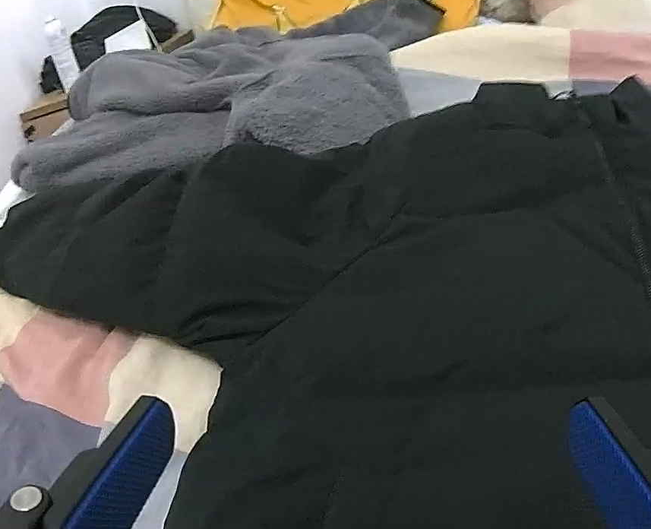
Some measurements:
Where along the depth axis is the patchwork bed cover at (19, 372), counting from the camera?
354 millimetres
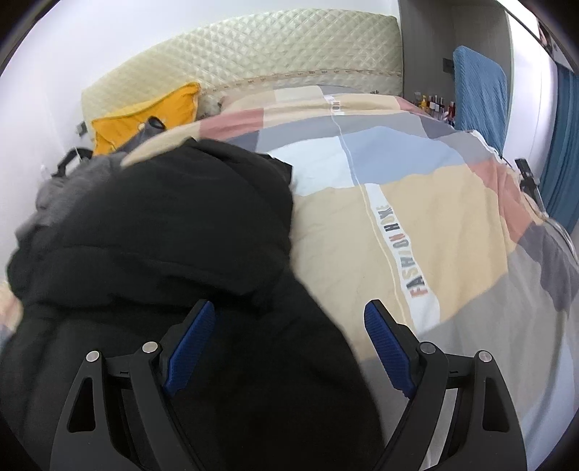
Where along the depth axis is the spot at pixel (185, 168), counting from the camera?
172 millimetres
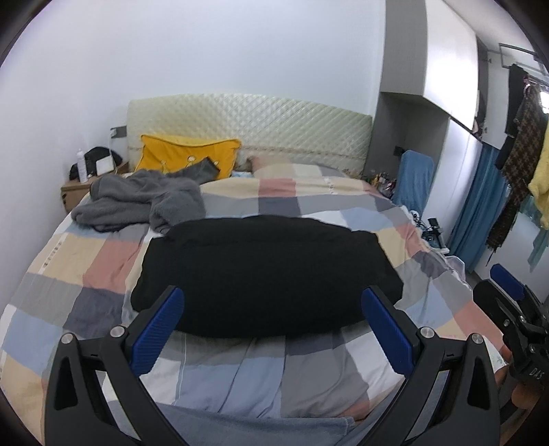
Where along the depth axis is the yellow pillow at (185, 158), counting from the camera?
1108 millimetres
